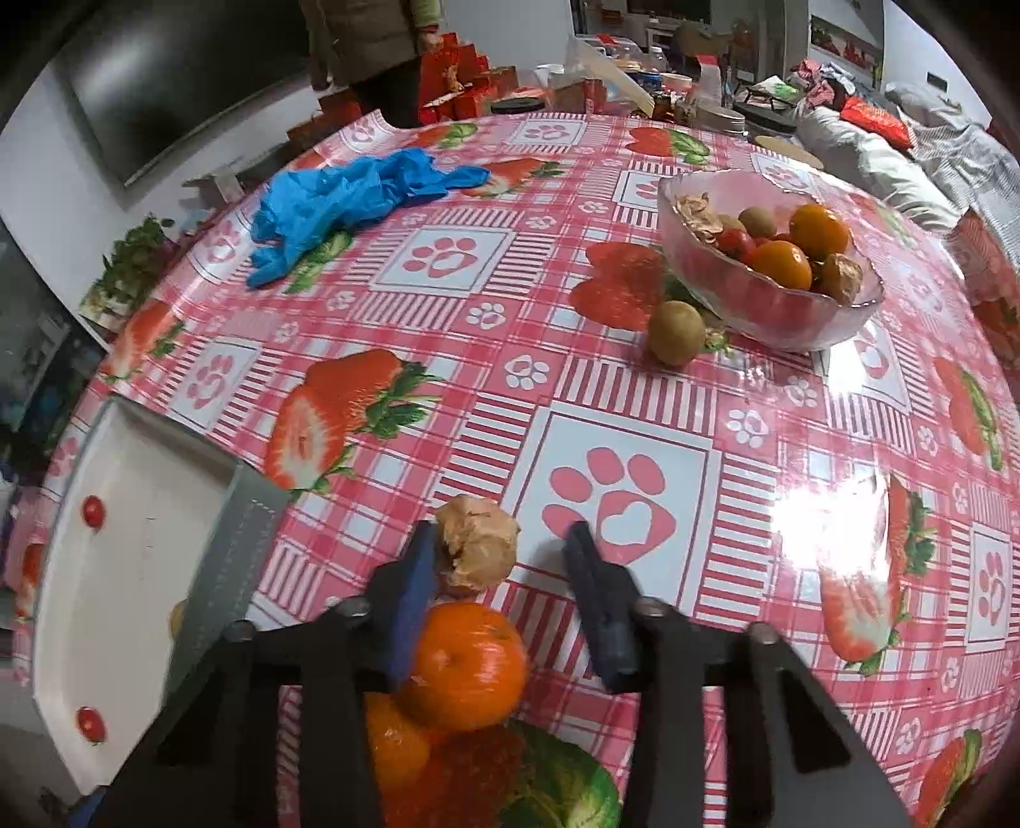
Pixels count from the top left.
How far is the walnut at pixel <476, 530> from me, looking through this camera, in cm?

11.0 cm

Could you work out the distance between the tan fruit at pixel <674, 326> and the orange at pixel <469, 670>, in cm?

14.1 cm

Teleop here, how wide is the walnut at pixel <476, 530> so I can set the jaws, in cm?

2.2 cm

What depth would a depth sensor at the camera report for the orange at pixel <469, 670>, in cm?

8.6 cm

